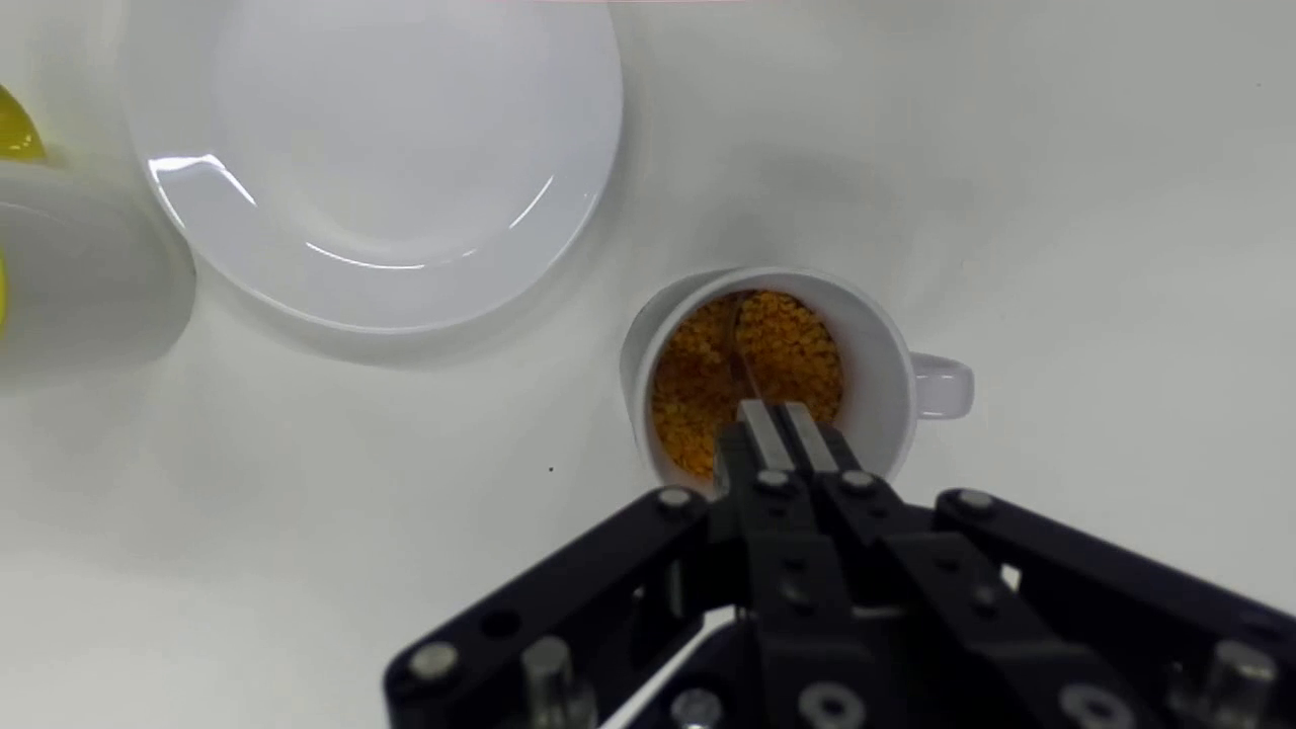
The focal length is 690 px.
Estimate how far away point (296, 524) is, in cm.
30.4
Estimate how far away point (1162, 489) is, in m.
0.33
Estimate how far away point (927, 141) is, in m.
0.30
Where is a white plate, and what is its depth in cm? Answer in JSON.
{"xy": [376, 135], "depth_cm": 28.3}
